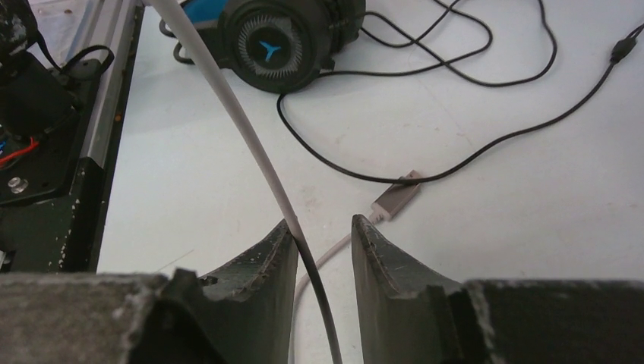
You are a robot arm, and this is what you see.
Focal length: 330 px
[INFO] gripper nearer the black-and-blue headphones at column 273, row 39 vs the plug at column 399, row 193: The plug
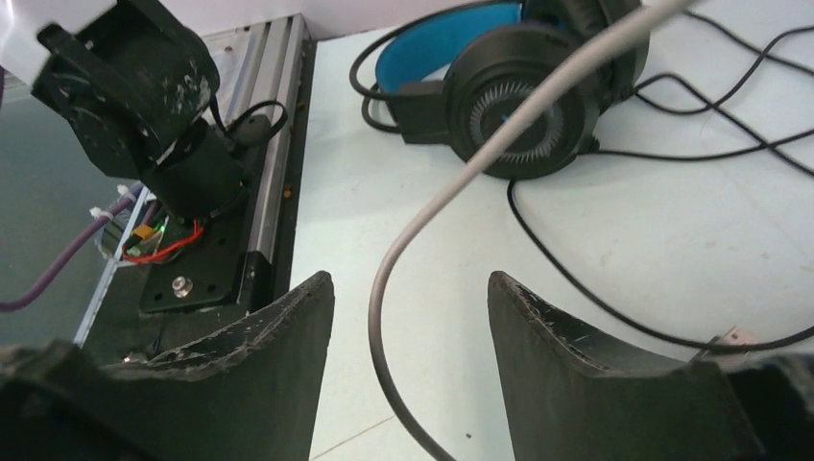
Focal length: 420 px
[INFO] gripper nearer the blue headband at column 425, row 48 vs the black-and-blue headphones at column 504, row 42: The black-and-blue headphones
